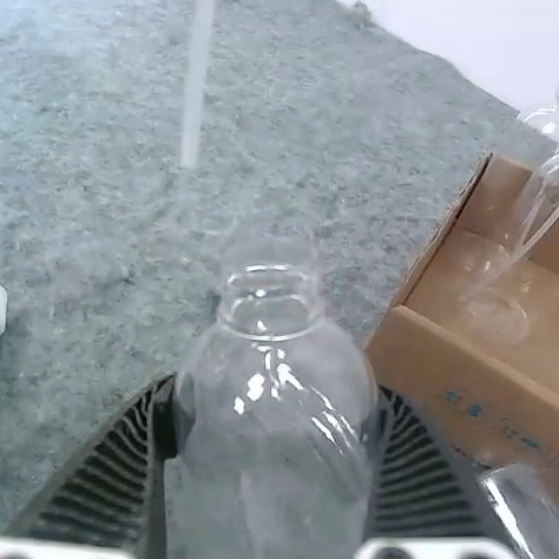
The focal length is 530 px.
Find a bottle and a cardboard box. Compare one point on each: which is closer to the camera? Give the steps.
Bottle: at (275, 388), depth ~ 11.0 cm
Cardboard box: at (556, 401), depth ~ 19.0 cm
Depths: 11.0 < 19.0
Answer: bottle
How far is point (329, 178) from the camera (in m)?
0.330
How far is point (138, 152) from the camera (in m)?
0.308
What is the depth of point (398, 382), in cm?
22.0
